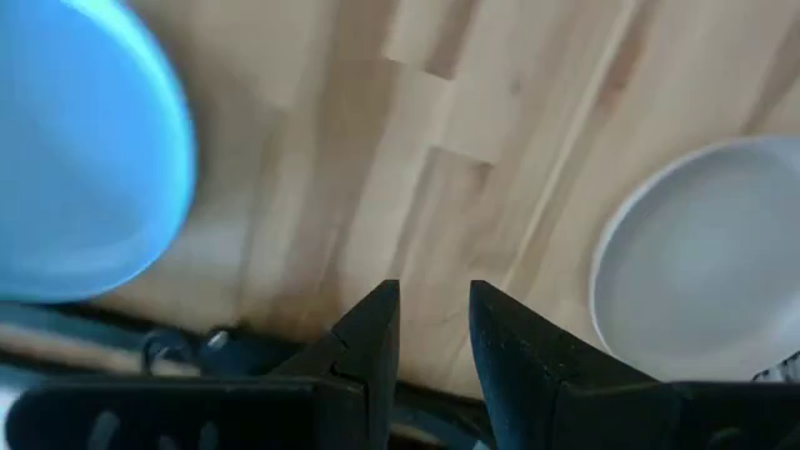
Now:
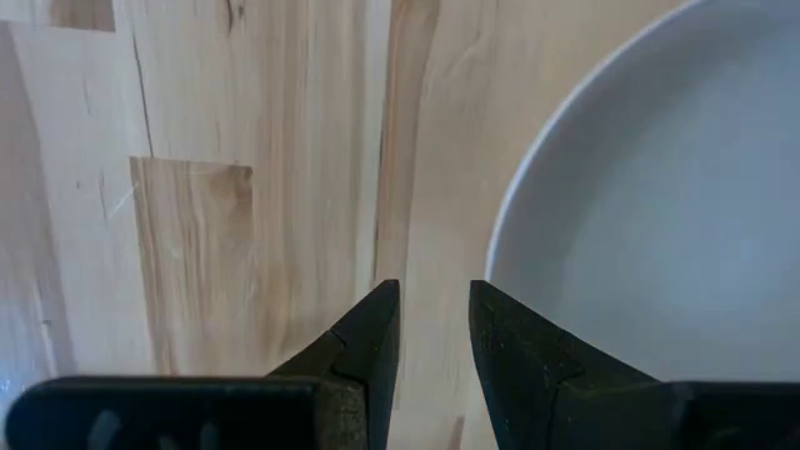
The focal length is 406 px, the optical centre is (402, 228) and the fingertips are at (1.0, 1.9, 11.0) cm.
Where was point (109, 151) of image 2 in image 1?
[420, 143]
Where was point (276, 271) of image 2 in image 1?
[484, 224]
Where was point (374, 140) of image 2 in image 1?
[558, 169]
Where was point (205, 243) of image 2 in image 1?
[452, 201]
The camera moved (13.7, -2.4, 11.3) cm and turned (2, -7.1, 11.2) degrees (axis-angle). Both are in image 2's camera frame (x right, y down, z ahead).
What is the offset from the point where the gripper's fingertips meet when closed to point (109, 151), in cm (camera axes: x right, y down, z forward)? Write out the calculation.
In image 1: (420, 143)
Lens distortion: small
Corrected for the turn = (420, 143) rotated by (-2, 7.1, -11.2) degrees = (455, 150)
Parallax in x = 455 - 109 = 346 px
Pixels from centre = 455 - 402 = 53 px
Depth = (focal length × move right - pixels from centre × move ahead) / parallax = (406 × 13.7 - 53 × 11.3) / 346 = (5562.2 - 598.9) / 346 = 4963.3 / 346 = 14.3 cm
Right of the camera ≈ -10.5 cm
Down from the camera ≈ -2.7 cm
Offset = (right, down, depth) - fingertips = (-10.5, -2.7, 14.3) - (1.0, 1.9, 11.0) = (-11.5, -4.6, 3.3) cm
Would closing now pinch that exact spot? no
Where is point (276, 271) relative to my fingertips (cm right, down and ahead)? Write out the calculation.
In image 1: (484, 224)
Lens distortion: small
Corrected for the turn = (484, 224) rotated by (-2, 7.1, -11.2) degrees = (537, 217)
Parallax in x = 537 - 276 = 261 px
Pixels from centre = 537 - 402 = 135 px
Depth = (focal length × move right - pixels from centre × move ahead) / parallax = (406 × 13.7 - 135 × 11.3) / 261 = (5562.2 - 1525.5) / 261 = 4036.7 / 261 = 15.5 cm
Right of the camera = (x - centre x) × depth / focal length = (276 - 402) × 15.5 / 406 = -4.8 cm
Down from the camera = (y - centre y) × depth / focal length = (271 - 228) × 15.5 / 406 = 1.6 cm
Offset = (right, down, depth) - fingertips = (-4.8, 1.6, 15.5) - (1.0, 1.9, 11.0) = (-5.8, -0.3, 4.5) cm
Would closing now pinch that exact spot? no
